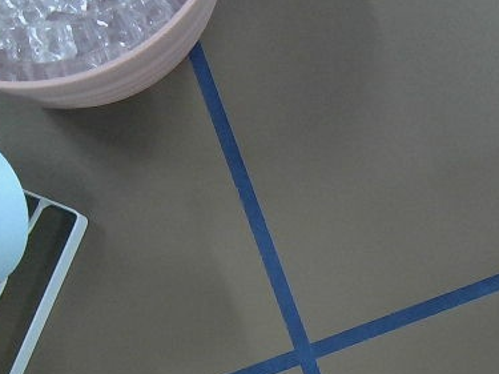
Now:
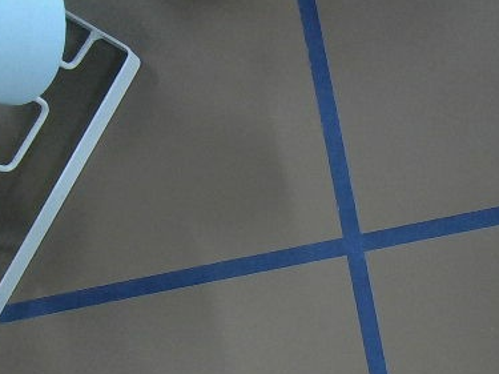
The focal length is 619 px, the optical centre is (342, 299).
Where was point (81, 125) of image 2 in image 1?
[39, 286]
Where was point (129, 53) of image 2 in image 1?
[77, 215]
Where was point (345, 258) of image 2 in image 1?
[299, 368]
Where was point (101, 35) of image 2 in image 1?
[49, 202]
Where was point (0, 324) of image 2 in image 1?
out of view
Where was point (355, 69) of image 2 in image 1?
[282, 202]
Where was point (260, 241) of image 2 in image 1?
[220, 365]
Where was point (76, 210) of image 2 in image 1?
[43, 364]
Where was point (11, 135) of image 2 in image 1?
out of view
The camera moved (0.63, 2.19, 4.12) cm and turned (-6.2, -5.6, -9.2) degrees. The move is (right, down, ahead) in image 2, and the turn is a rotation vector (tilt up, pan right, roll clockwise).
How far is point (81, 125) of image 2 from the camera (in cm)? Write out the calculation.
In image 1: (39, 286)
Lens distortion: small
Corrected for the turn = (39, 286) rotated by (6.2, 5.6, 9.2) degrees = (118, 178)
Shift in y = 178 − 125 = 53 px
Pixels from centre = 178 − 299 = -121 px
Depth = (focal length × move down − pixels from centre × move ahead) / shift = (619 × 2.19 − (-121) × 4.12) / 53 = (1355.61 − (-498.52)) / 53 = 1854.13 / 53 = 35.0 cm
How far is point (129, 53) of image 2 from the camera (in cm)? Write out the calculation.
In image 1: (77, 215)
Lens distortion: small
Corrected for the turn = (77, 215) rotated by (6.2, 5.6, 9.2) degrees = (162, 113)
Shift in y = 113 − 53 = 60 px
Pixels from centre = 113 − 299 = -186 px
Depth = (focal length × move down − pixels from centre × move ahead) / shift = (619 × 2.19 − (-186) × 4.12) / 60 = (1355.61 − (-766.32)) / 60 = 2121.93 / 60 = 35.4 cm
